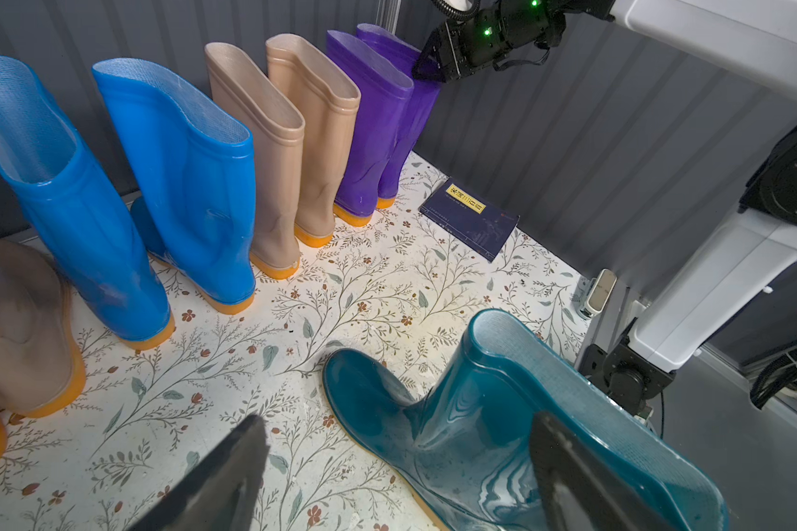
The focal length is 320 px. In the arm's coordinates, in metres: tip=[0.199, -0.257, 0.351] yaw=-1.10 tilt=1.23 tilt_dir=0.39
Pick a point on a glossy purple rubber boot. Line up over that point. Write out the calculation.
Glossy purple rubber boot: pixel (384, 86)
Spot straight below the gripper: (325, 524)
Gap right in the image ≈ 0.002 m
Gap up in the image ≈ 0.402 m
Image right, in the arm's axes = (cos(yaw), sin(yaw)) = (cos(-1.10), sin(-1.10)) = (0.454, -0.891)
Image up, in the arm's axes = (-sin(yaw), cos(yaw)) = (0.891, 0.454)
Move = gap right × image right + gap up × image up = 0.002 × (0.454, -0.891) + 0.402 × (0.891, 0.454) = (0.359, 0.181) m
New position = tip + move = (0.199, -0.257) + (0.359, 0.181) = (0.558, -0.076) m
Distance to move = √(0.359² + 0.181²) = 0.402 m
Lined up to begin with (within 0.02 m)? 0.402 ≥ 0.02, so no
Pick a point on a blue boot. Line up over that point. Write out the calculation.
Blue boot: pixel (453, 440)
Spot straight below the gripper: (325, 524)
Gap right in the image ≈ 0.086 m
Gap up in the image ≈ 0.041 m
Image right, in the arm's axes = (cos(yaw), sin(yaw)) = (cos(-1.10), sin(-1.10)) = (0.454, -0.891)
Image up, in the arm's axes = (-sin(yaw), cos(yaw)) = (0.891, 0.454)
Move = gap right × image right + gap up × image up = 0.086 × (0.454, -0.891) + 0.041 × (0.891, 0.454) = (0.076, -0.058) m
New position = tip + move = (0.199, -0.257) + (0.076, -0.058) = (0.275, -0.315) m
Distance to move = √(0.076² + (-0.058)²) = 0.096 m
Lined up to begin with (within 0.02 m)? 0.096 ≥ 0.02, so no
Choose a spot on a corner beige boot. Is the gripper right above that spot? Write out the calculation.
Corner beige boot: pixel (243, 93)
Spot straight below the gripper: (325, 524)
Gap right in the image ≈ -0.141 m
Gap up in the image ≈ 0.295 m
Image right, in the arm's axes = (cos(yaw), sin(yaw)) = (cos(-1.10), sin(-1.10)) = (0.454, -0.891)
Image up, in the arm's axes = (-sin(yaw), cos(yaw)) = (0.891, 0.454)
Move = gap right × image right + gap up × image up = -0.141 × (0.454, -0.891) + 0.295 × (0.891, 0.454) = (0.199, 0.260) m
New position = tip + move = (0.199, -0.257) + (0.199, 0.260) = (0.398, 0.003) m
Distance to move = √(0.199² + 0.260²) = 0.327 m
Lined up (within 0.02 m)? 0.327 ≥ 0.02, so no
